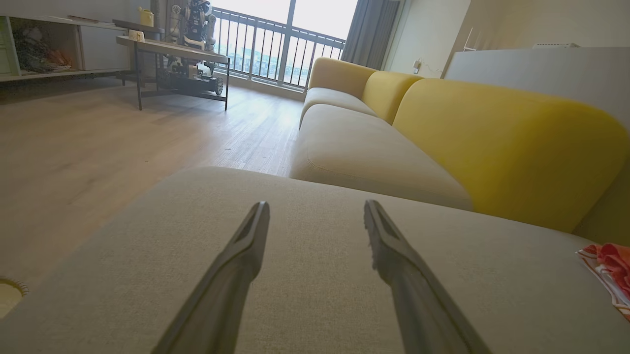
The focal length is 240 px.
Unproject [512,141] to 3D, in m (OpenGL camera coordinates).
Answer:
(0.583, 0.136, -0.693)

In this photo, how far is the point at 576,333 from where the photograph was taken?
0.266 m

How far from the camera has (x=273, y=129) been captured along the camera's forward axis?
81.47 inches

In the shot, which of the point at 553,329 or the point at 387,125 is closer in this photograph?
the point at 553,329

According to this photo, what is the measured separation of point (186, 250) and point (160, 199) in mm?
132

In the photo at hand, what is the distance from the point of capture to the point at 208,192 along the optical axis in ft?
1.255

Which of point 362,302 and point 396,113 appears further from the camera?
point 396,113

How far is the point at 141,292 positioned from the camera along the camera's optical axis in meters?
0.215

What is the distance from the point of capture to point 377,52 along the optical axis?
344.3cm

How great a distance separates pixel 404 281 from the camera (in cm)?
6.8

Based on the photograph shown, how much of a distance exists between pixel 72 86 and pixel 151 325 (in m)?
2.720

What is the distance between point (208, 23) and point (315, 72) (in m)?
1.218

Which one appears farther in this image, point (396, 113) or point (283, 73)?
point (283, 73)

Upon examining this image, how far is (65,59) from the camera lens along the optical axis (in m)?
1.697

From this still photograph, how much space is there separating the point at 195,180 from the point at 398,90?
1668mm

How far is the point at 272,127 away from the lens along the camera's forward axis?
83.33 inches

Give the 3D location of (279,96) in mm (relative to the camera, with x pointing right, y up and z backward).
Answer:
(-547, 1377, -3635)

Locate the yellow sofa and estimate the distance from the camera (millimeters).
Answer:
(492, 148), 762 millimeters
